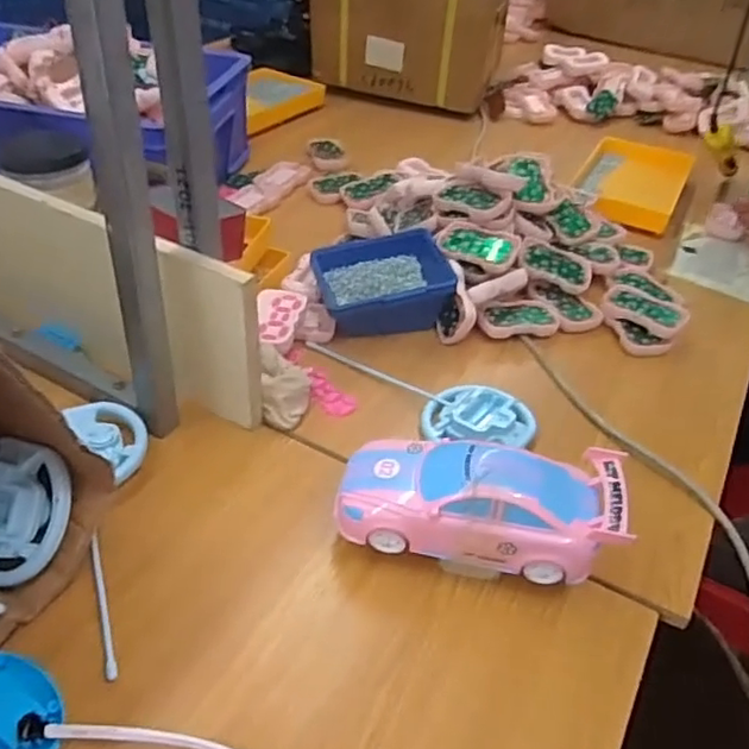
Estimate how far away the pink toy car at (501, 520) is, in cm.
51.4
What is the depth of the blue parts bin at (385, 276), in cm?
78.7
